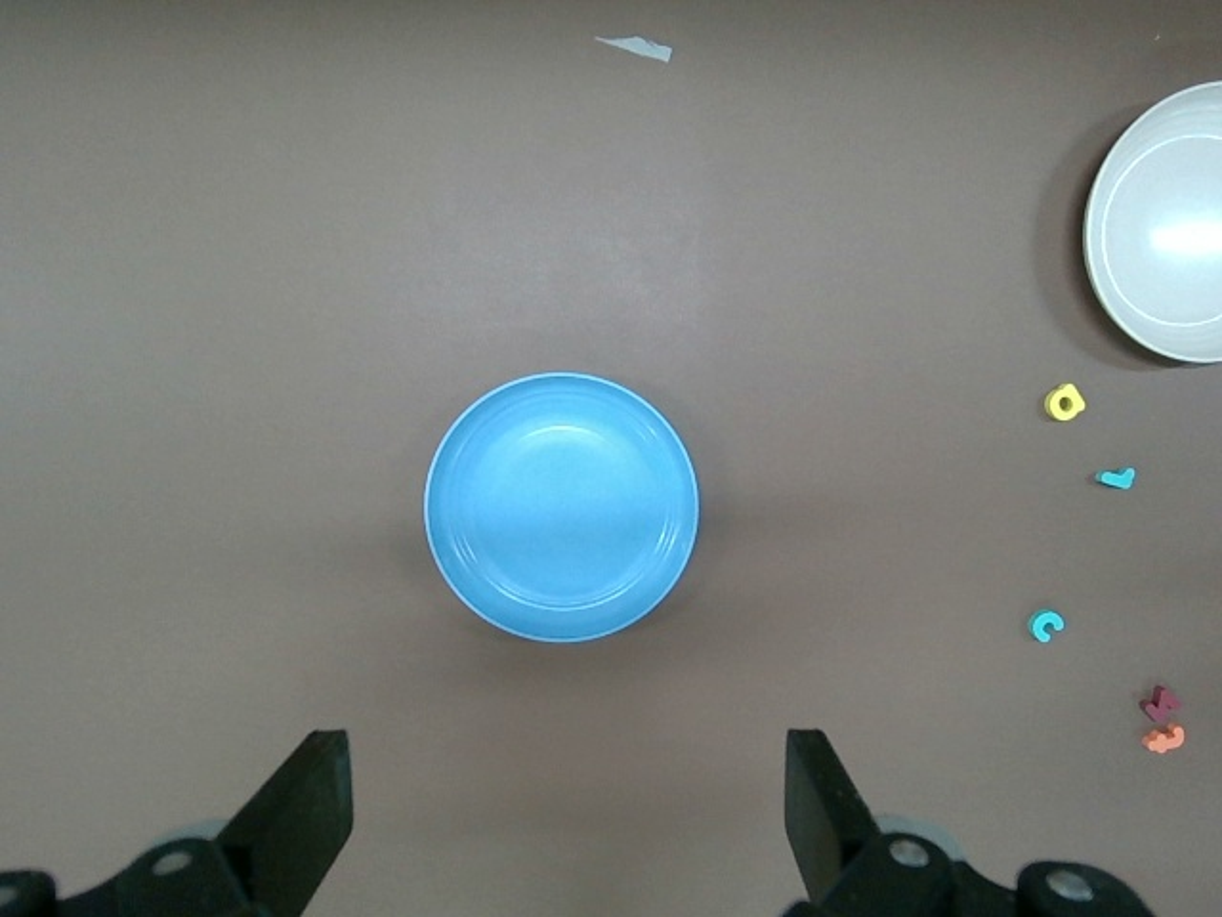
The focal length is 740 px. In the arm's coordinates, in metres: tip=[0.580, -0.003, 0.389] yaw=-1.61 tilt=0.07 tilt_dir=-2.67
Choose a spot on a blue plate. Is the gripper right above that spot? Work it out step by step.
Blue plate: at (562, 501)
Going straight down, the gripper lands at: (585, 474)
Error right in the image ~ -0.018 m
Error up in the image ~ -0.021 m
Image right, in the arm's axes = (cos(yaw), sin(yaw)) = (cos(-1.61), sin(-1.61)) = (-0.039, -0.999)
Image up, in the arm's axes = (-sin(yaw), cos(yaw)) = (0.999, -0.039)
Move = error right * image right + error up * image up = -0.018 * (-0.039, -0.999) + (-0.021) * (0.999, -0.039) = (-0.020, 0.019) m
Goal = tip + move = (0.580, -0.003) + (-0.020, 0.019) = (0.560, 0.016) m
Length of the move = sqrt((-0.020)**2 + 0.019**2) = 0.028 m
Lined up (within 0.02 m)? 0.028 >= 0.02, so no
